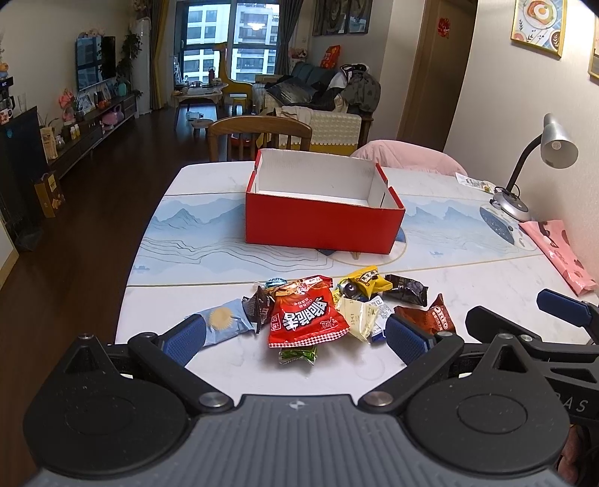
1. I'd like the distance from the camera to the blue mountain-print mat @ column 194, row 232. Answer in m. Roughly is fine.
0.52 m.
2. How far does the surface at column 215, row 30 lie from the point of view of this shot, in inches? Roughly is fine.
143 in.
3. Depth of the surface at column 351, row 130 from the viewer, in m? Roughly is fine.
2.12 m.
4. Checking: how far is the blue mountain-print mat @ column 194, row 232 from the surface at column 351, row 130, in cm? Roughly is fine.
197 cm.
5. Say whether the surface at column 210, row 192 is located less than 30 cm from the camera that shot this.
No.
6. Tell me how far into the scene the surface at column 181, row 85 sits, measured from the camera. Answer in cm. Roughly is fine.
312 cm.
